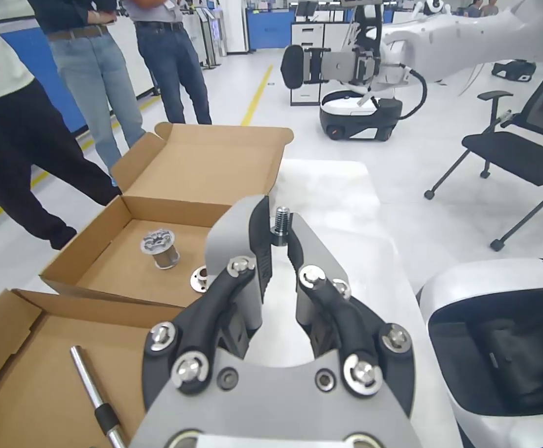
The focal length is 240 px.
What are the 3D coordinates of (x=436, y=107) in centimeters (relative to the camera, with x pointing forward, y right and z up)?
(261.3, 188.8, 133.5)

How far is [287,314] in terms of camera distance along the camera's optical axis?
37.0cm

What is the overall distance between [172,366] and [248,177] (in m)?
0.47

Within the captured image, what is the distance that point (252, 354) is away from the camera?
0.33m

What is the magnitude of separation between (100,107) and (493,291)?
5.583 ft

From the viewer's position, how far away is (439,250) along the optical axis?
120.0cm

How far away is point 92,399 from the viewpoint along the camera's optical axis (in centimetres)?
27.2

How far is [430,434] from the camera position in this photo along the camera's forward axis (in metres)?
0.26

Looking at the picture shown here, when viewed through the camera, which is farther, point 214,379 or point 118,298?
point 118,298

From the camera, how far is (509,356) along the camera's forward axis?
0.55 meters

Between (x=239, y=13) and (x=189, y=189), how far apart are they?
5854 mm

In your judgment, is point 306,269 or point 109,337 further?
point 109,337

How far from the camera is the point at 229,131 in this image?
23.08 inches

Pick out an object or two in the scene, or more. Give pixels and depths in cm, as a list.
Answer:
- small threaded bolt (281, 217): 12.9 cm

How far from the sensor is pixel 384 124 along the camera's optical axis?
1975 millimetres

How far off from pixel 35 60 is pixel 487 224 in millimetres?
3455

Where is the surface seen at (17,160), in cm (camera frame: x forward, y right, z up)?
(81.5, -98.6, 24.6)

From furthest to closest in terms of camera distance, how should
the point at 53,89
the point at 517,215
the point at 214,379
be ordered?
the point at 53,89, the point at 517,215, the point at 214,379
